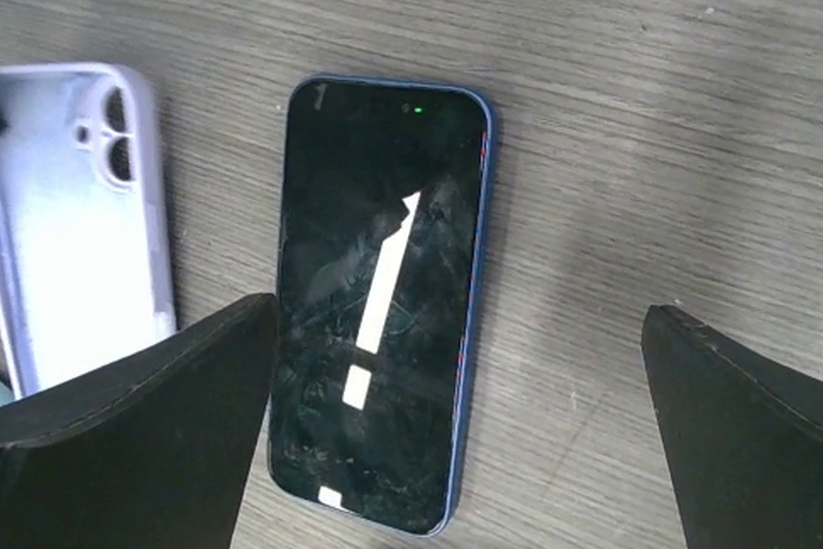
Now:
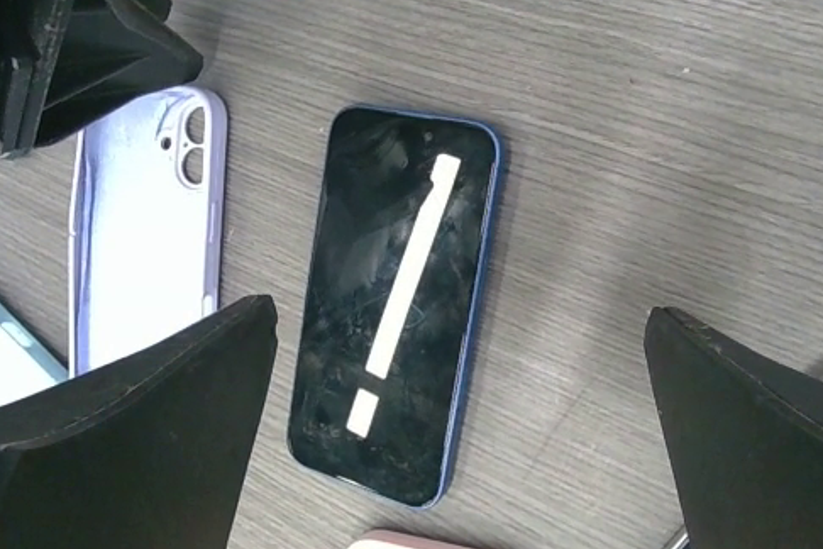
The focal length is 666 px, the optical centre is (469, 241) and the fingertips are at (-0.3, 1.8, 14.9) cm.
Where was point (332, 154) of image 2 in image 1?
[293, 136]
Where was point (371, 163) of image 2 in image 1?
[340, 144]
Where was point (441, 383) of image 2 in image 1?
[439, 394]
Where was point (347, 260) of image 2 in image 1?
[320, 258]
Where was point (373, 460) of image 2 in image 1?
[367, 484]
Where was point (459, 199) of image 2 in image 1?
[446, 180]
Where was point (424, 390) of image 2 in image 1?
[419, 403]
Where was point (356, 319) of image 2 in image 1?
[335, 326]
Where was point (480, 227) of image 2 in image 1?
[474, 212]
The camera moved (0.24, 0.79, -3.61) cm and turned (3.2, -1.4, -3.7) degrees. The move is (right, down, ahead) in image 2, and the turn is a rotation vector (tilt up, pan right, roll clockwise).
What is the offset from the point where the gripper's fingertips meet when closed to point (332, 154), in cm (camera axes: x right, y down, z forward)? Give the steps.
Same point in image 1: (293, 136)
Lens distortion: small
Corrected for the turn = (293, 136) rotated by (-3.2, 1.4, 3.7) degrees = (317, 164)
Disparity in x = 317 − 332 = -15 px
Pixels from centre = 317 − 469 = -152 px
Depth = (focal length × move right − pixels from centre × move ahead) / disparity = (666 × 0.24 − (-152) × (-3.61)) / (-15) = (159.84 − 548.72) / (-15) = -388.88 / (-15) = 25.9 cm
Right of the camera = (x − centre x) × depth / focal length = (332 − 469) × 25.9 / 666 = -5.3 cm
Down from the camera = (y − centre y) × depth / focal length = (154 − 241) × 25.9 / 666 = -3.4 cm
From the fingertips = (right, down, depth) − fingertips = (-5.3, -3.4, 25.9) − (-0.3, 1.8, 14.9) = (-5.0, -5.2, 11.0) cm
Between the fingers? no
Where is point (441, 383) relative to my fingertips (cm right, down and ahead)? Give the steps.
Same point in image 1: (439, 394)
Lens distortion: small
Corrected for the turn = (439, 394) rotated by (-3.2, 1.4, 3.7) degrees = (444, 432)
Disparity in y = 432 − 383 = 49 px
Pixels from centre = 432 − 241 = 191 px
Depth = (focal length × move down − pixels from centre × move ahead) / disparity = (666 × 0.79 − 191 × (-3.61)) / 49 = (526.14 − (-689.51)) / 49 = 1215.65 / 49 = 24.8 cm
Right of the camera = (x − centre x) × depth / focal length = (441 − 469) × 24.8 / 666 = -1.0 cm
Down from the camera = (y − centre y) × depth / focal length = (383 − 241) × 24.8 / 666 = 5.3 cm
From the fingertips = (right, down, depth) − fingertips = (-1.0, 5.3, 24.8) − (-0.3, 1.8, 14.9) = (-0.7, 3.5, 9.9) cm
Between the fingers? no
